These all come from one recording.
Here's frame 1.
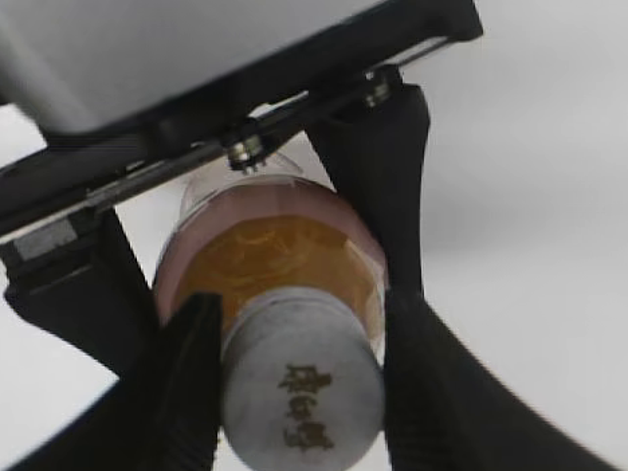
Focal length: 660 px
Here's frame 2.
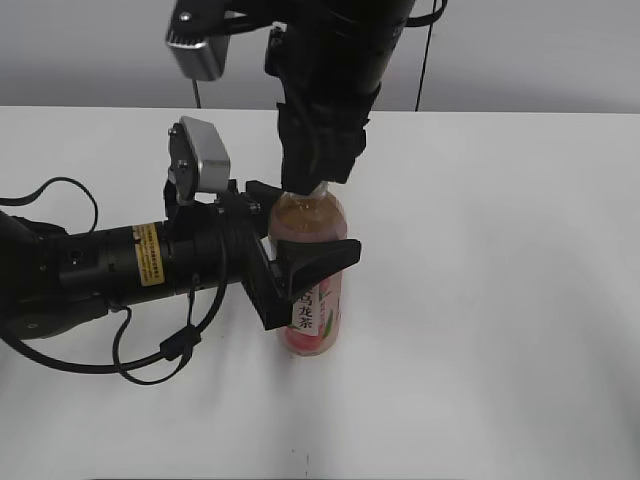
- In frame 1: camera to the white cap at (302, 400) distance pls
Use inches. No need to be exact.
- 4 inches
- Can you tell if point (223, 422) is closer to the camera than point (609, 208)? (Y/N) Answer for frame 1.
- Y
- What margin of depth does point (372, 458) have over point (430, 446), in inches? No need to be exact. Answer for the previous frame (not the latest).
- 11 inches
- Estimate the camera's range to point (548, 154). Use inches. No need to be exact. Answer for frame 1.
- 13 inches
